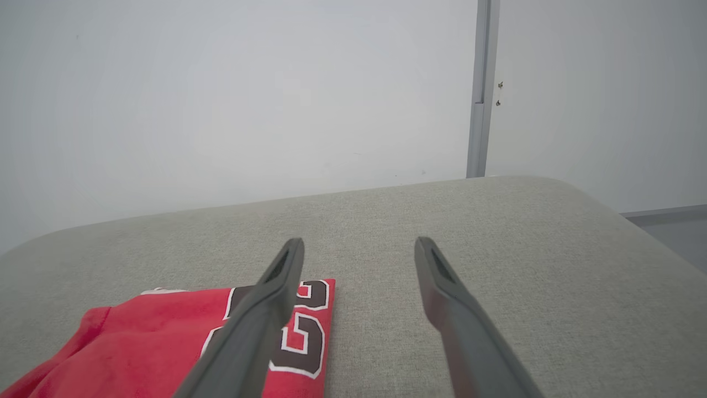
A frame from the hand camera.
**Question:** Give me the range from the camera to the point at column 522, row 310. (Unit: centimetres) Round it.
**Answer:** 23

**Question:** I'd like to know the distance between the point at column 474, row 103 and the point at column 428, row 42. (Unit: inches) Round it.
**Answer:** 7

